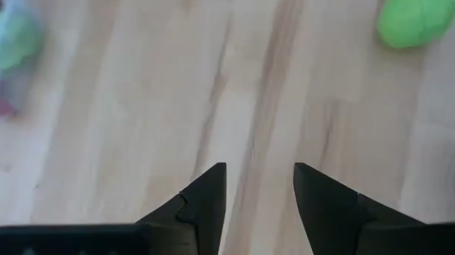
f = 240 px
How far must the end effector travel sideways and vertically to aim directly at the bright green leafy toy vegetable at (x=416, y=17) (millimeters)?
Right by 124mm; up by 76mm
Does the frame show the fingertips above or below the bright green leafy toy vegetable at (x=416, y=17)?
Below
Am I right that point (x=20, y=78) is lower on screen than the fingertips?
No
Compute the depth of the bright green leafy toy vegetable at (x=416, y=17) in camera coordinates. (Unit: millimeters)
184mm
